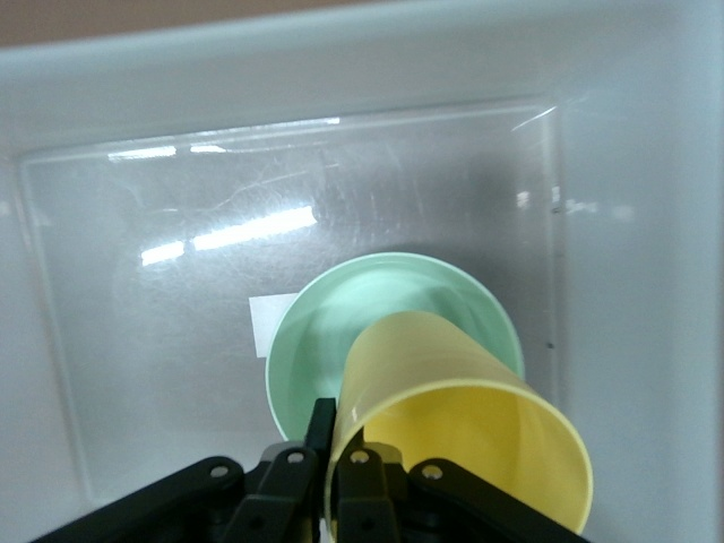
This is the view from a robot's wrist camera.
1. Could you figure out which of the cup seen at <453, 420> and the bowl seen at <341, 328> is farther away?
bowl
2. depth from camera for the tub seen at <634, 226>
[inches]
7
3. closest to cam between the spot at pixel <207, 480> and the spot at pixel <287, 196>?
spot at pixel <207, 480>
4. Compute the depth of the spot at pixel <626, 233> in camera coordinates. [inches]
7
